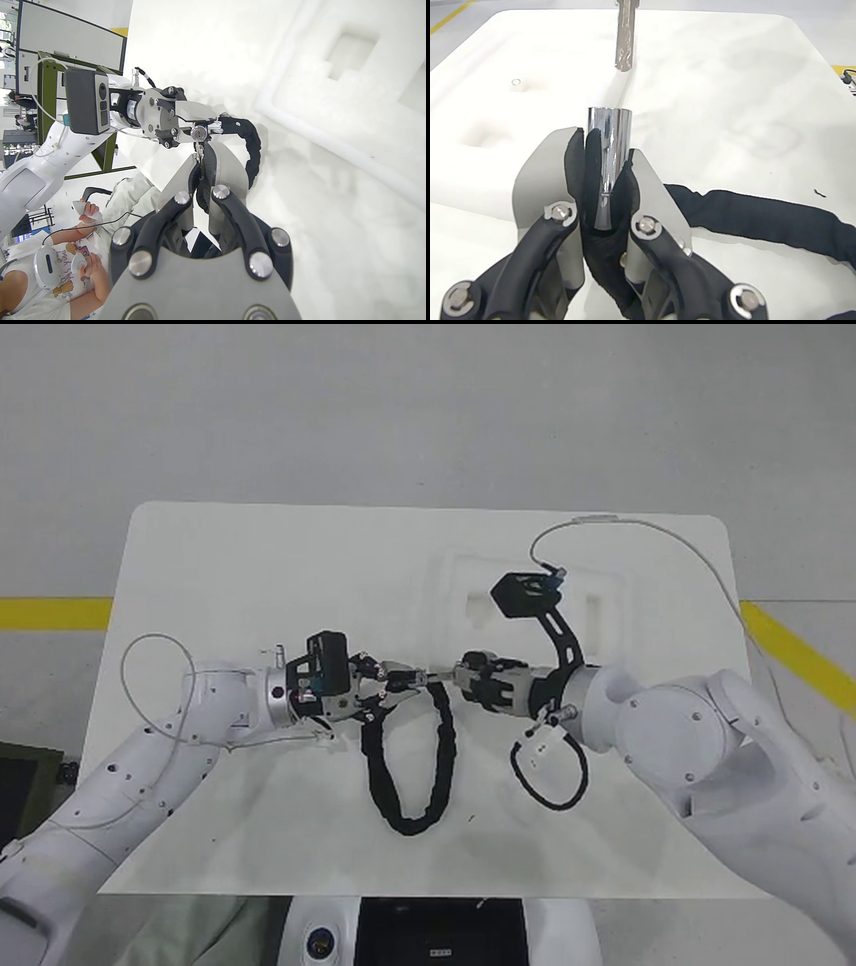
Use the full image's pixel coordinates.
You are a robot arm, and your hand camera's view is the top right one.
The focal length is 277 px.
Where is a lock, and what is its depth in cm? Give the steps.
Location: (610, 135)
Opposite edges: (601, 229), (610, 107)
Size in the image = sqrt((610 - 601)^2 + (229 - 107)^2) = 122 px
True size ≈ 4.9 cm
Depth = focal length * true size / size in the image = 277 * 4.9 / 122 = 11.1 cm
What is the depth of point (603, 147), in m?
0.12
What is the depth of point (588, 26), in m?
0.51
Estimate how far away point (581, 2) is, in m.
2.41
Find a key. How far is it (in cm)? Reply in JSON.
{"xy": [624, 30], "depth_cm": 11.7}
